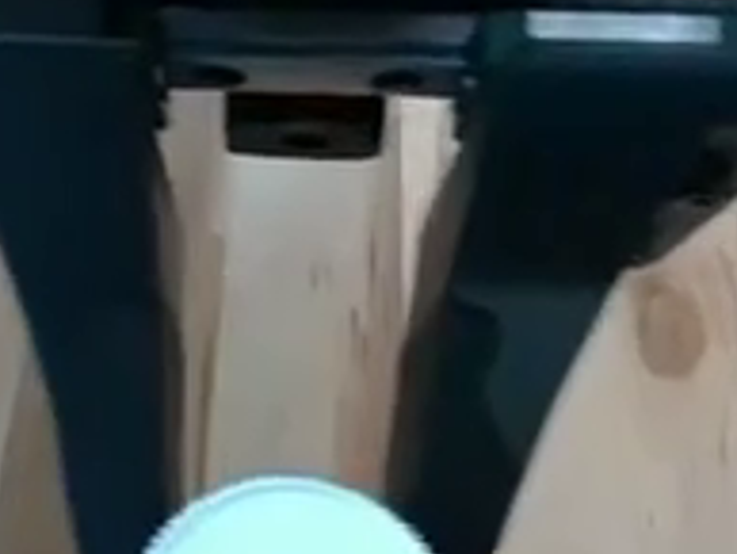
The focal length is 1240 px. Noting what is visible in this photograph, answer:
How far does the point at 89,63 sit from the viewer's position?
12.5 cm

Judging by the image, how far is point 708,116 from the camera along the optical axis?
136 millimetres

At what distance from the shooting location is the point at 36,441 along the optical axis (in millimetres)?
257

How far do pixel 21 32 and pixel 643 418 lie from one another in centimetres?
20.7

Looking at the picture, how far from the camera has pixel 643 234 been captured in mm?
138

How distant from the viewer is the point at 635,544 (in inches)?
10.86

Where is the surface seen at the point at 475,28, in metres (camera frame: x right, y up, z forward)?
(0.010, 0.026, 0.139)

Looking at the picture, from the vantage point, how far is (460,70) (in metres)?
0.142

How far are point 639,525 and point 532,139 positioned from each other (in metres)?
0.165

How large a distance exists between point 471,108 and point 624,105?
0.049ft

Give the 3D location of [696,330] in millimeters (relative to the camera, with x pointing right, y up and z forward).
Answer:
(77, -14, 318)

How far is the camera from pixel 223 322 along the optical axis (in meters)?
0.288

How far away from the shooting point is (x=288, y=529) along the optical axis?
0.299 feet

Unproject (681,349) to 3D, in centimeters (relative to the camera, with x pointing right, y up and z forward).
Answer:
(7.3, -1.8, 31.4)

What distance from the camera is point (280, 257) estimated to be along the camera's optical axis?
305mm

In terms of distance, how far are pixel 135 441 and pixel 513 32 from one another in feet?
0.190
